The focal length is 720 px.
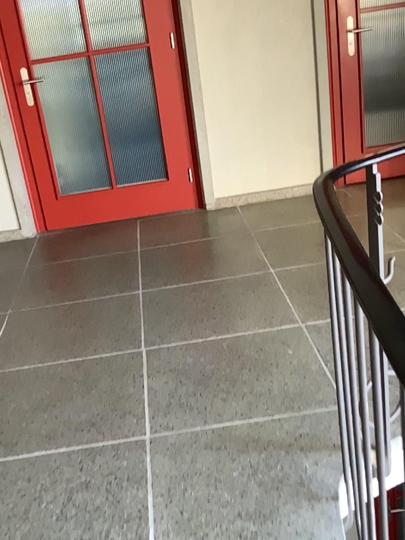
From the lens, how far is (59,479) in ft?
7.47

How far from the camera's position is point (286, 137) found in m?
4.85

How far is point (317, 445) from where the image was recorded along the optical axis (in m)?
2.31

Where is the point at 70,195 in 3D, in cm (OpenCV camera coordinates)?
(-91, -52, 498)

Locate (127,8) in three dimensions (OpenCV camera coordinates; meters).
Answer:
(-0.47, -1.63, 4.57)

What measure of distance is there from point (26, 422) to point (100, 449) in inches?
14.9

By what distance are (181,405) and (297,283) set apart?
3.80 ft

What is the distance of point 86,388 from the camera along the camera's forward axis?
283 cm

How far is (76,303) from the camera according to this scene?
3.67 m

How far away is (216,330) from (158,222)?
174cm

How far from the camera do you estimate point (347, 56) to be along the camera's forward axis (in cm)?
477

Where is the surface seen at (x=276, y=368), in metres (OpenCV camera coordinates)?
(0.29, 0.38, 2.80)

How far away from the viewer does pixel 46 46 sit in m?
4.62

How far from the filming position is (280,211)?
15.4 feet

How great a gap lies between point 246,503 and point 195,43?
10.8ft

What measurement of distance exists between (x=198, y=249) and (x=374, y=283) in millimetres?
2881

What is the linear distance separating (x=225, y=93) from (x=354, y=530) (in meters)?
3.64

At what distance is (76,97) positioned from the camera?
4.75 metres
